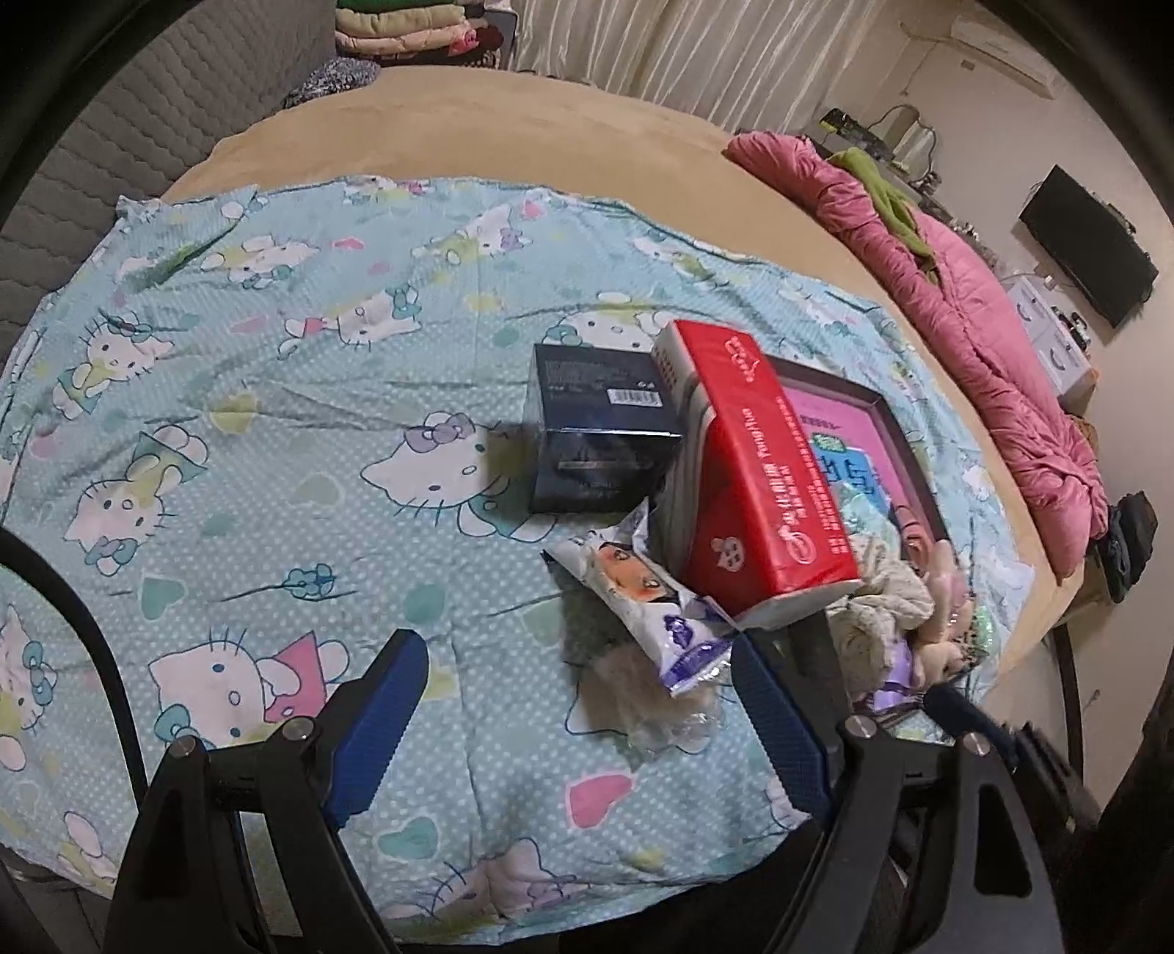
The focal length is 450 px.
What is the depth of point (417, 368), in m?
0.29
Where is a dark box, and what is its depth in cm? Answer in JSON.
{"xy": [601, 419], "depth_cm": 22.7}
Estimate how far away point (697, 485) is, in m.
0.23
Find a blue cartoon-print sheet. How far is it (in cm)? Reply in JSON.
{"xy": [263, 445], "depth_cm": 22.5}
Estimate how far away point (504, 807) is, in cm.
17.5
